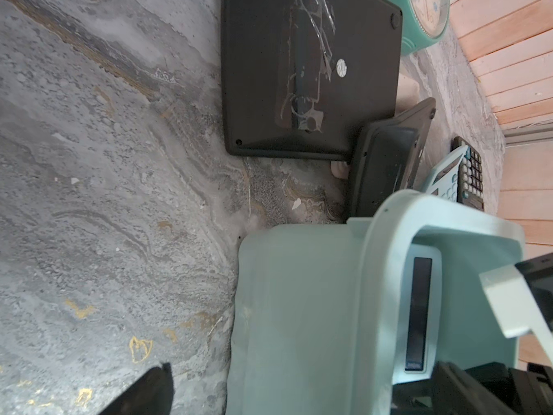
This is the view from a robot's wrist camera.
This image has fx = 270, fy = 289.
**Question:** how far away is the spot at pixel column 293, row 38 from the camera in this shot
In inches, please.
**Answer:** Its depth is about 7.5 inches.

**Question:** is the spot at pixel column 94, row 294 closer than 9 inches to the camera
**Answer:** Yes.

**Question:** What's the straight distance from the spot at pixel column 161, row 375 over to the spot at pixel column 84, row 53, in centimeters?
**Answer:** Roughly 16.2 centimeters.

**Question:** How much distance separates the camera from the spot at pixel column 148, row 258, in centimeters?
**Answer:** I'd say 18.0 centimeters.

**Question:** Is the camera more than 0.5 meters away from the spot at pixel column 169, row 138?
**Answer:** No.

